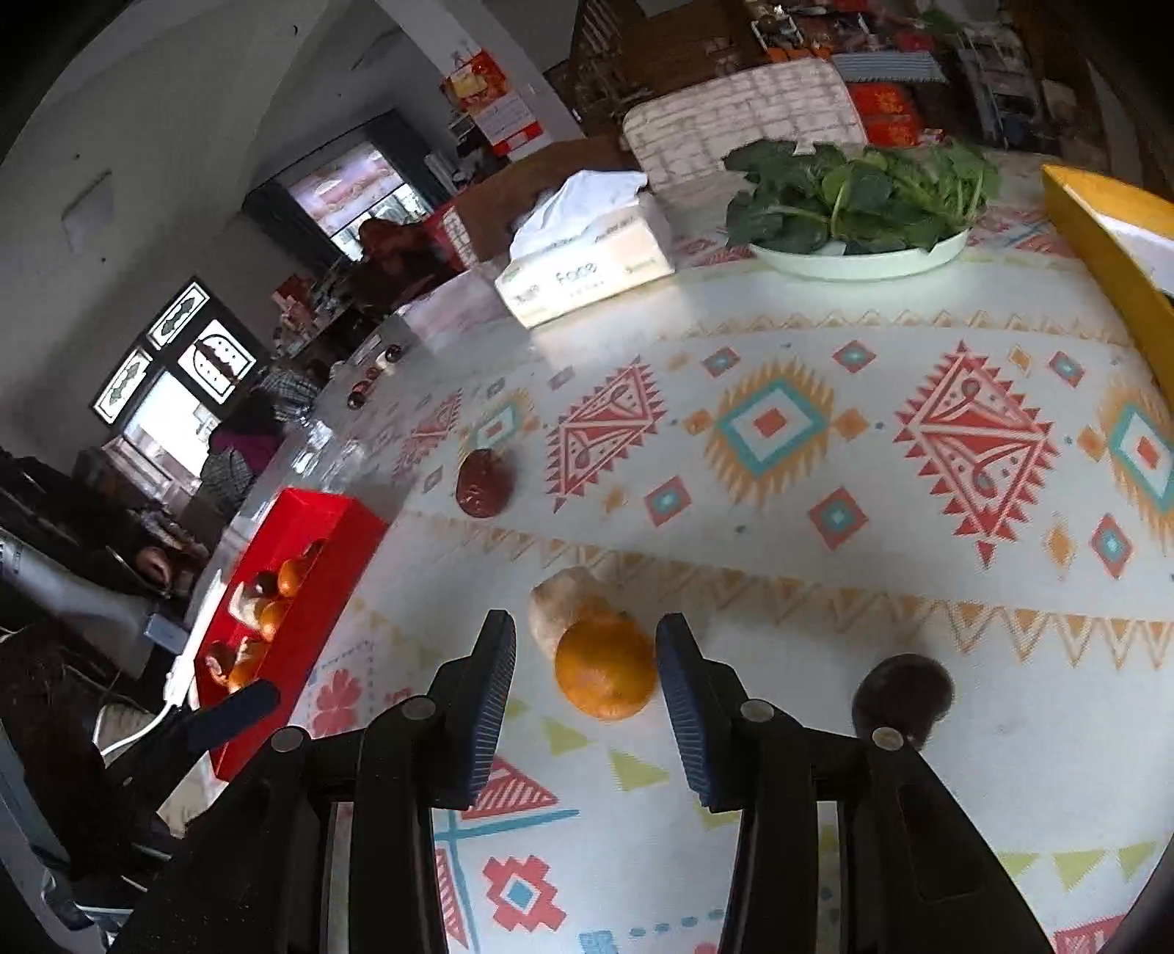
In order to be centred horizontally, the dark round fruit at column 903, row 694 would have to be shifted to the left.
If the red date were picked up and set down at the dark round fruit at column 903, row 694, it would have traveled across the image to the right.
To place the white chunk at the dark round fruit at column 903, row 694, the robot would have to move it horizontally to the right in the image.
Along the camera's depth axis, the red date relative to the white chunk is farther.
